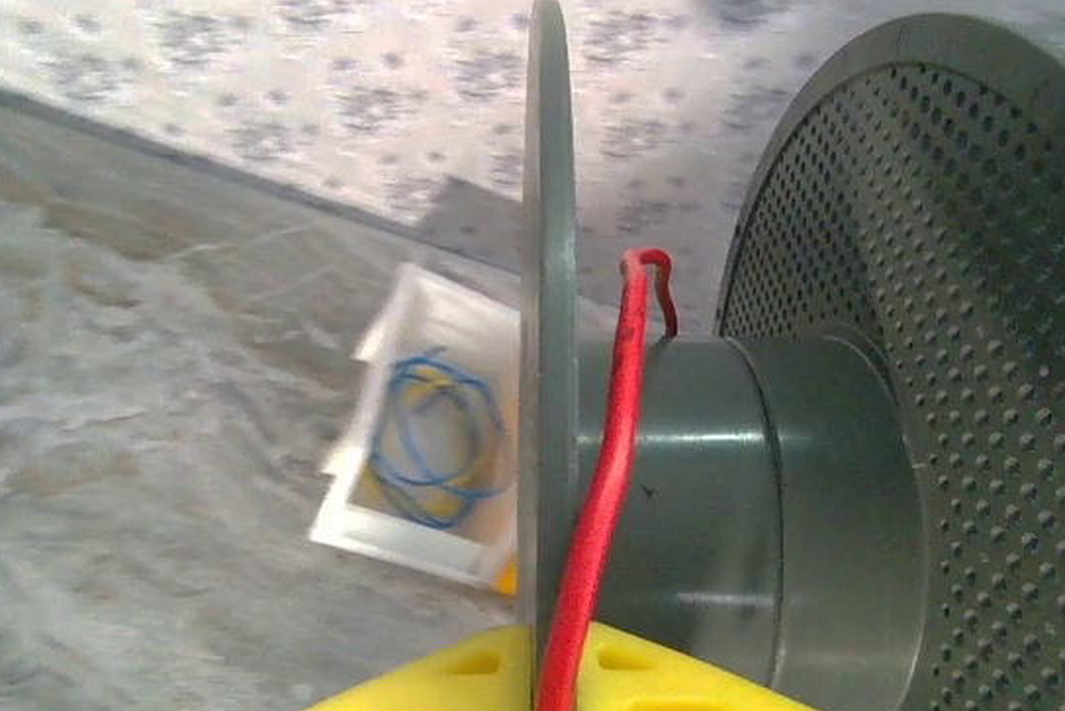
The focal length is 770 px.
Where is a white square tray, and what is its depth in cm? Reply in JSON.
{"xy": [408, 557], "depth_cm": 47.3}
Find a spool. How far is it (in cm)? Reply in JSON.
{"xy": [756, 494], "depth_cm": 12.9}
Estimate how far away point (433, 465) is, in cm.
53.9
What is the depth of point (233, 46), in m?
0.482
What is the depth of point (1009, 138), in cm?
11.3
